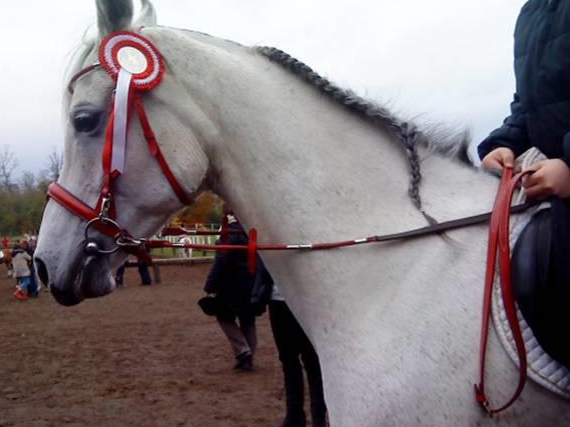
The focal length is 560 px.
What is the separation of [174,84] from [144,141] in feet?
0.93

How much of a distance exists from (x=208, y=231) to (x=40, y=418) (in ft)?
18.5

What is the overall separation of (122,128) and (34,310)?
51.7 ft

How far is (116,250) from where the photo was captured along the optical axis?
238 cm

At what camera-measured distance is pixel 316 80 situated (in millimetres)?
2420

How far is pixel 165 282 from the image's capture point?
2212 centimetres

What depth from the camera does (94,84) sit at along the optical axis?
240 centimetres

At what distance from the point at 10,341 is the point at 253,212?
1129 cm

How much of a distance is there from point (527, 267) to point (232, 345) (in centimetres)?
738

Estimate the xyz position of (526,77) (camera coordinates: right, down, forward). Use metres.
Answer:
(0.87, -0.50, 2.07)

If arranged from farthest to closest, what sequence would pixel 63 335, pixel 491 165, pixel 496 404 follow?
pixel 63 335 → pixel 491 165 → pixel 496 404

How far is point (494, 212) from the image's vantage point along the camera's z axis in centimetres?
202

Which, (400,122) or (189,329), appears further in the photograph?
(189,329)

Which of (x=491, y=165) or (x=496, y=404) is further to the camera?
(x=491, y=165)

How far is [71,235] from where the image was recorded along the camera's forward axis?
236 centimetres

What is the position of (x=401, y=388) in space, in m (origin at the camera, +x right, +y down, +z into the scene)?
(0.39, 0.59, 1.93)

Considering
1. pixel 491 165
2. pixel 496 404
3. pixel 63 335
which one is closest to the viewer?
pixel 496 404

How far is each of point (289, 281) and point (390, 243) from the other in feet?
1.54

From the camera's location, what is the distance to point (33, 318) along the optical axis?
1469 cm

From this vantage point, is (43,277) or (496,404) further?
(43,277)

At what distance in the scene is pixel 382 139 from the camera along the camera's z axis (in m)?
2.37

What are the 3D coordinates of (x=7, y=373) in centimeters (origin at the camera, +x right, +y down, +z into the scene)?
(-464, 268, 914)

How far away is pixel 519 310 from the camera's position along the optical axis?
1933 mm
